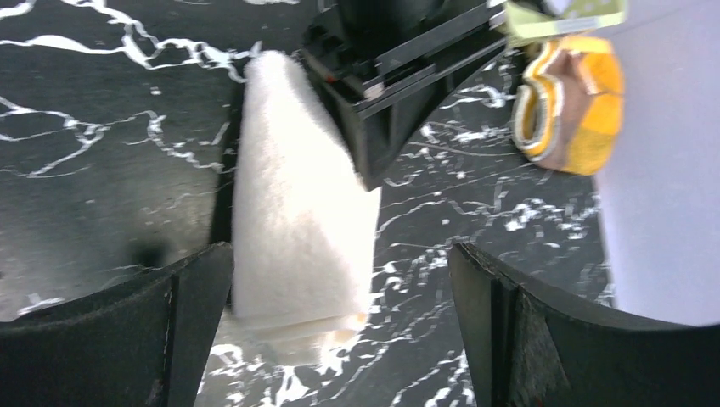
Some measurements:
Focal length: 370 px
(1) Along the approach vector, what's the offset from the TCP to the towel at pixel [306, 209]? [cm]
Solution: 5.4
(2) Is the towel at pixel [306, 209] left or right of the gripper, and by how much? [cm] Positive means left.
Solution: 2.2
